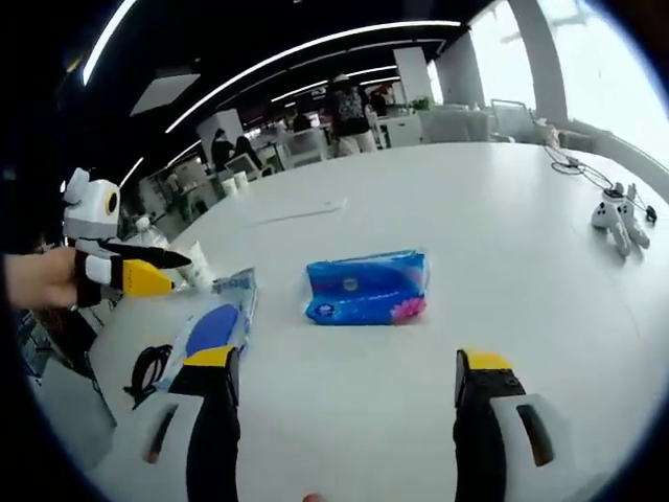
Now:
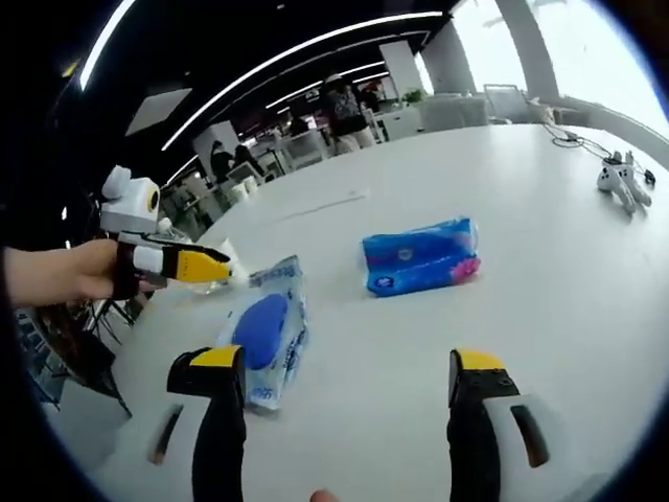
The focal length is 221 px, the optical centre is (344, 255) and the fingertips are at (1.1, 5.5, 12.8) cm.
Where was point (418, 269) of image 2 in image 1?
[362, 302]
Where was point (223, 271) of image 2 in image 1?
[166, 283]
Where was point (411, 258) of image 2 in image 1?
[356, 289]
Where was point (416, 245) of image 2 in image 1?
[362, 275]
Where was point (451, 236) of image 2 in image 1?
[402, 270]
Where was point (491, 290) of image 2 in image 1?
[434, 333]
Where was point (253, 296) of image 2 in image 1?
[212, 302]
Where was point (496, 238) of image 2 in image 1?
[464, 271]
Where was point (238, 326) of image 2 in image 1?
[193, 332]
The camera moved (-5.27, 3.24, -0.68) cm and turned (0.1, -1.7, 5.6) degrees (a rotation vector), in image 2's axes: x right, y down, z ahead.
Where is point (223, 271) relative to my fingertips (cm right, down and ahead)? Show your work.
Match in image 1: (166, 283)
Lens distortion: too large to triangulate
Estimated depth ≈ 16.5 cm
Right of the camera ≈ -10.2 cm
Down from the camera ≈ 1.4 cm
From the fingertips = (right, down, depth) - fingertips = (-10.2, 1.4, 16.5) - (1.1, 5.5, 12.8) = (-11.3, -4.1, 3.7) cm
Between the fingers? no
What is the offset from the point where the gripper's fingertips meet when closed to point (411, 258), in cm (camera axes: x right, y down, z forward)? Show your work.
Match in image 1: (356, 289)
Lens distortion: small
With the camera's turn undone = (356, 289) rotated by (-0.1, 1.7, -5.6) degrees = (366, 288)
Disparity in x = 366 - 411 = -45 px
Pixels from centre = 366 - 344 = 22 px
Depth = (focal length × move right - pixels from centre × move ahead) / disparity = (221 × (-5.27) - 22 × (-0.68)) / (-45) = (-1164.67 - (-14.96)) / (-45) = -1149.71 / (-45) = 25.5 cm
Right of the camera ≈ 8.0 cm
Down from the camera ≈ 0.4 cm
From the fingertips = (right, down, depth) - fingertips = (8.0, 0.4, 25.5) - (1.1, 5.5, 12.8) = (6.9, -5.1, 12.7) cm
Between the fingers? no
